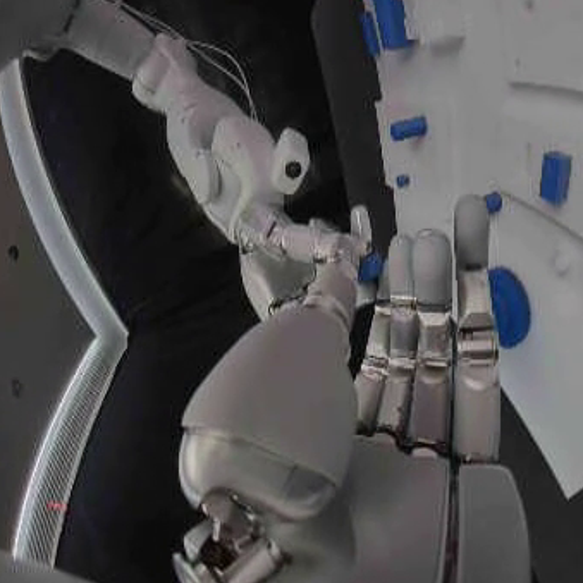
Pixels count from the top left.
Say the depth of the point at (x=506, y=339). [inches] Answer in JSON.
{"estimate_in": 6}
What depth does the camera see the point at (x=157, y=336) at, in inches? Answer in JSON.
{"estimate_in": 60}
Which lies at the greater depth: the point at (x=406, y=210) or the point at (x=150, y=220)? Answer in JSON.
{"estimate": "point at (x=150, y=220)"}
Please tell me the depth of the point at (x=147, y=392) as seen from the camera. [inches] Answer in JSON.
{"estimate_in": 46}
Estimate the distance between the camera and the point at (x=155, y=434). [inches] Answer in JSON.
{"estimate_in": 37}
